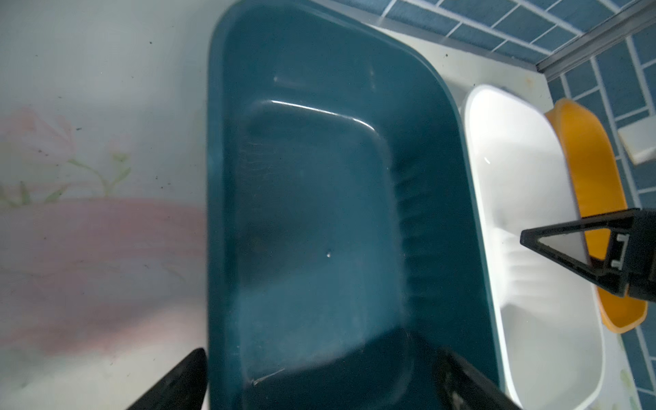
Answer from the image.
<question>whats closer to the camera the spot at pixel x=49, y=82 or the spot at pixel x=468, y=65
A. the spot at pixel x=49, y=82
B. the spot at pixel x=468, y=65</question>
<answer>A.</answer>
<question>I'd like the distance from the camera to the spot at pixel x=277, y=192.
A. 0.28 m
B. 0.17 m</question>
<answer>B.</answer>
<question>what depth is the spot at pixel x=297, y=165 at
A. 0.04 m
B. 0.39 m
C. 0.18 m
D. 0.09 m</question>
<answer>C.</answer>
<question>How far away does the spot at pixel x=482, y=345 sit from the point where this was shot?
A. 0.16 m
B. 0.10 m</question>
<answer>A.</answer>
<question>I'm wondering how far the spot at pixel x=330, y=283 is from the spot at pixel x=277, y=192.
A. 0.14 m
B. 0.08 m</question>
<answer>B.</answer>
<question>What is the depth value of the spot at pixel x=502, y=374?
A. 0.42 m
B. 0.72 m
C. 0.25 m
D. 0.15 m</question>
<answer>D.</answer>
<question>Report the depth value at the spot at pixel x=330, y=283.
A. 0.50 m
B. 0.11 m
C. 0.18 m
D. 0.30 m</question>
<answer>C.</answer>
